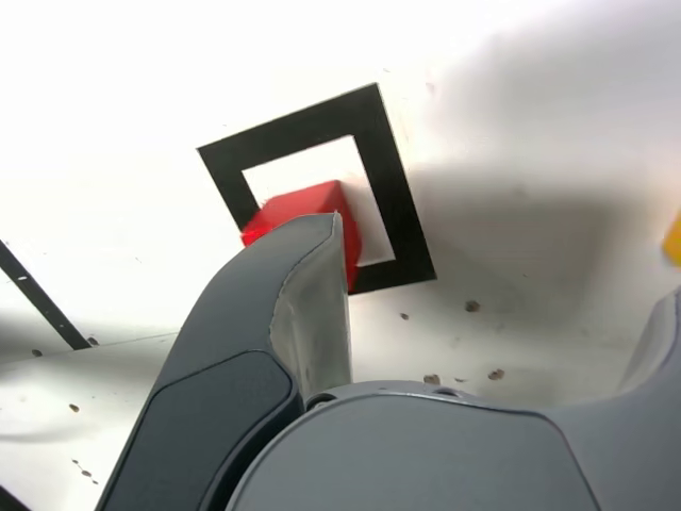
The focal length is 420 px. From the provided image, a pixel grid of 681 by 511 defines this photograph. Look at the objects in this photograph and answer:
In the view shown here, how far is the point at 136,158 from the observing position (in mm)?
222

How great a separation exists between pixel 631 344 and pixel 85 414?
16.83 inches

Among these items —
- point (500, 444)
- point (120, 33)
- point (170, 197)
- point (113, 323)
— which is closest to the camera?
point (500, 444)

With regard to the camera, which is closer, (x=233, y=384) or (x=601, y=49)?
(x=233, y=384)

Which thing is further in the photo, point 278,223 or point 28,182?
point 28,182

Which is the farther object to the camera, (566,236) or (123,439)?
(123,439)

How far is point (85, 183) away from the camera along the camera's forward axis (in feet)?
0.780

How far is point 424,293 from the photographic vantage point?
233 millimetres

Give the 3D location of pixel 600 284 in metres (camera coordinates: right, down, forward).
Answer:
(0.134, 0.015, 0.210)

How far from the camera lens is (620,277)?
0.674ft

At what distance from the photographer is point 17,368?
354mm

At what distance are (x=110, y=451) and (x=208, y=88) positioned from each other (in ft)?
1.233

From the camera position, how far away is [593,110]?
0.169 meters

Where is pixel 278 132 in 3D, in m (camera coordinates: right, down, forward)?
(-0.028, -0.059, 0.200)

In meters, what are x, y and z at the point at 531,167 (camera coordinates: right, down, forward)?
(0.088, -0.040, 0.186)

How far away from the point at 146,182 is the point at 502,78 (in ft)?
0.612

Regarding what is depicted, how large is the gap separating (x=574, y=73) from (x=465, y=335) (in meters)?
0.145

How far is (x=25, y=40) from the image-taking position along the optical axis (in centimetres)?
20.0

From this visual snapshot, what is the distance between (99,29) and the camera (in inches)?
7.47

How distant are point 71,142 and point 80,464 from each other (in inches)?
14.46

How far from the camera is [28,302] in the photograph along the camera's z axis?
0.999ft

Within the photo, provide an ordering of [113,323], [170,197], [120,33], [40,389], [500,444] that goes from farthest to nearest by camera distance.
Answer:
[40,389], [113,323], [170,197], [120,33], [500,444]

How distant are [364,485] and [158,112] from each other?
207 millimetres
